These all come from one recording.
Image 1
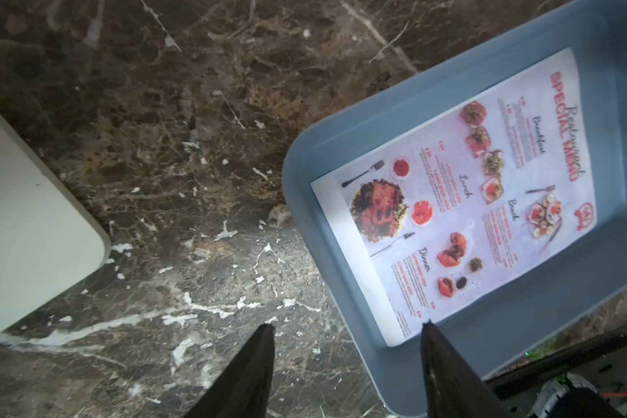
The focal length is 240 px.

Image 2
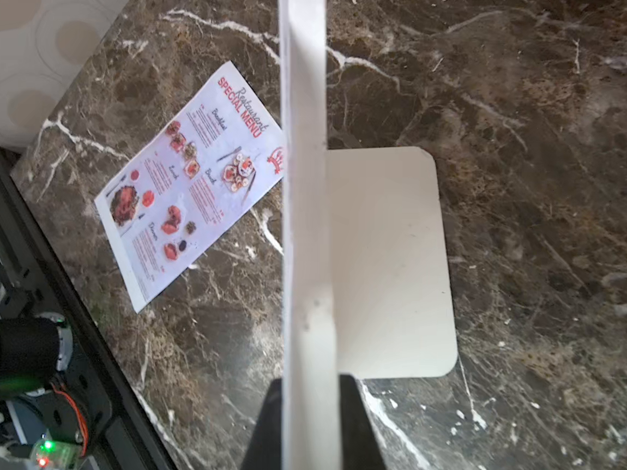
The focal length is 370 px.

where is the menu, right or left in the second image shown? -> Left
